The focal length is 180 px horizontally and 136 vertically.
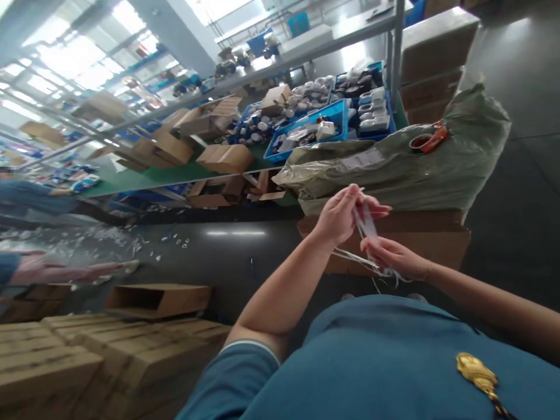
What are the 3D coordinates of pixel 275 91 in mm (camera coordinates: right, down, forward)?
(-29, -1300, 1552)

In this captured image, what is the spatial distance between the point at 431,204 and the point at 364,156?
1.566 ft

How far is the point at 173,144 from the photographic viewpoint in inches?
78.38

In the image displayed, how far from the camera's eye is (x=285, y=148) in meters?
1.190

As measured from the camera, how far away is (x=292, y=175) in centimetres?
82.5

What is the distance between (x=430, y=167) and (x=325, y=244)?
0.772m

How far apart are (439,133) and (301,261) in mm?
862

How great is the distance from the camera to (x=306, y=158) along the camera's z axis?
1048mm

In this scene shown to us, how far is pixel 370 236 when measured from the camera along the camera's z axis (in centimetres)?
31.6

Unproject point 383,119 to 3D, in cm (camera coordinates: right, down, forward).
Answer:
(55.5, -64.5, 92.1)

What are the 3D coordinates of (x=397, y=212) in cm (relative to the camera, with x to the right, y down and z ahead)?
(68.1, 2.0, 96.5)

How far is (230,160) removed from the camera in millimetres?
1343

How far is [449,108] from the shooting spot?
66.0 centimetres

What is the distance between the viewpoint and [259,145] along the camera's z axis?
154.6 cm

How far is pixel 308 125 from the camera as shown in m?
1.142

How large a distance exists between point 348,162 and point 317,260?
74.8 centimetres
